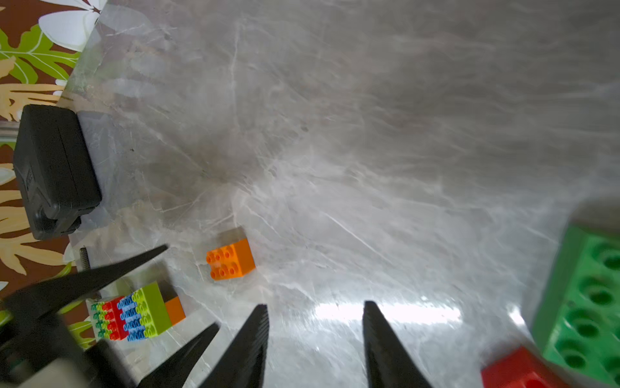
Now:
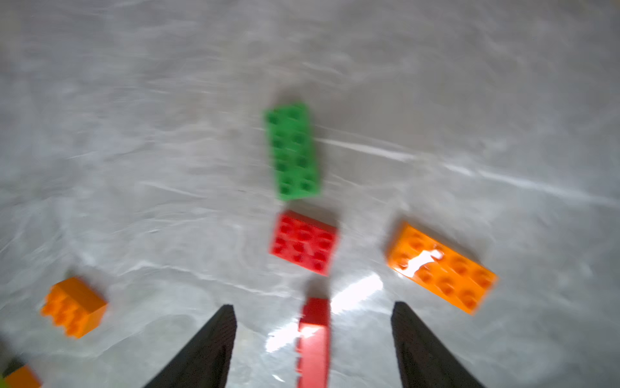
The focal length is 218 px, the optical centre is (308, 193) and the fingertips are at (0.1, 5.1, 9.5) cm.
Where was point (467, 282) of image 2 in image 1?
out of view
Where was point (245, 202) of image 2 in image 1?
[453, 300]
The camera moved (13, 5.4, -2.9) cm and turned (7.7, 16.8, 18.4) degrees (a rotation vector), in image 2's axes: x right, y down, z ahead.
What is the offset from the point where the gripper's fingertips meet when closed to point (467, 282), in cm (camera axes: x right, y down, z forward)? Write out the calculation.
Match in image 1: out of view, so can't triangulate
Depth ≈ 14.9 cm
Right of the camera ≈ 10.9 cm
Down from the camera ≈ 5.7 cm
From the fingertips = (right, down, depth) - fingertips = (10.9, 5.7, 14.9) - (0.1, 5.1, 9.5) = (10.8, 0.6, 5.4) cm
Between the fingers? no
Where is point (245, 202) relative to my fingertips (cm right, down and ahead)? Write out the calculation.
Match in image 1: (453, 300)
Lens distortion: small
Without the rotation = (453, 300) rotated by (-7.7, -16.8, -18.4) degrees = (407, 280)
Parallax in x = 407 - 245 = 162 px
Pixels from centre = 407 - 308 = 99 px
Depth = (focal length × move right - pixels from centre × move ahead) / parallax = (218 × 13 - 99 × (-2.9)) / 162 = (2834 - (-287.1)) / 162 = 3121.1 / 162 = 19.3 cm
Right of the camera = (x - centre x) × depth / focal length = (245 - 308) × 19.3 / 218 = -5.6 cm
Down from the camera = (y - centre y) × depth / focal length = (202 - 193) × 19.3 / 218 = 0.8 cm
From the fingertips = (right, down, depth) - fingertips = (-5.6, 0.8, 19.3) - (0.1, 5.1, 9.5) = (-5.7, -4.3, 9.8) cm
Between the fingers? no
